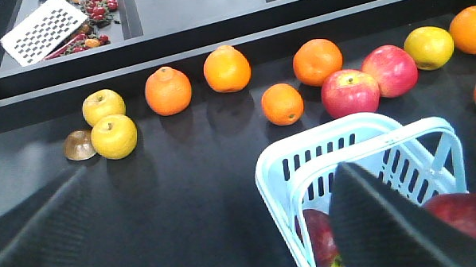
the basket left or right of hand: right
axial distance tip to the basket: 28 centimeters
